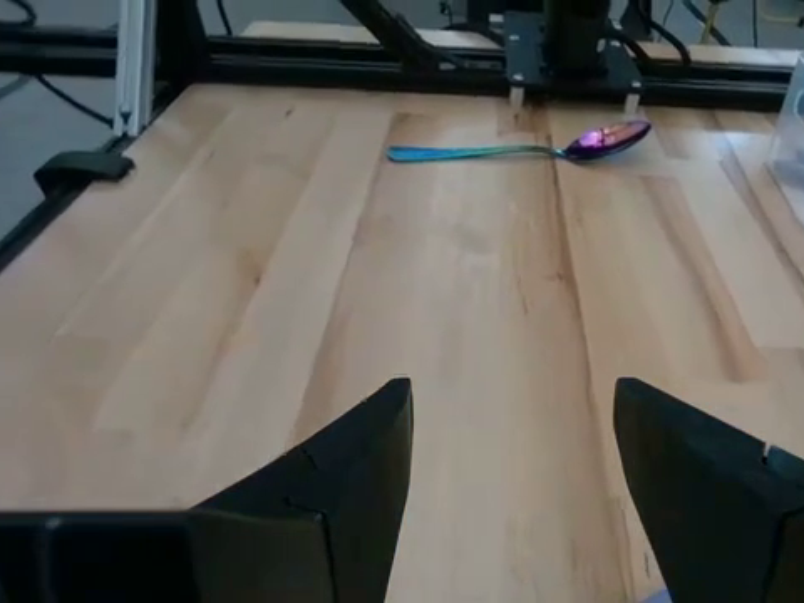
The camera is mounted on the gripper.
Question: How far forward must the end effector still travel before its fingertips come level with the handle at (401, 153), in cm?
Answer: 34.5cm.

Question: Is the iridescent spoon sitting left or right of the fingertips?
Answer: Right.

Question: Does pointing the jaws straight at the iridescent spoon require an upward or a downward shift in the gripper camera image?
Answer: Up.

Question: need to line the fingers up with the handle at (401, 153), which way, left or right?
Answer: Left.

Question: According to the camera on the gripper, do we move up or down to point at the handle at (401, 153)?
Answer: Up.

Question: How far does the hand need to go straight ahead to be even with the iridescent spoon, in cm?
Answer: 34.3cm.

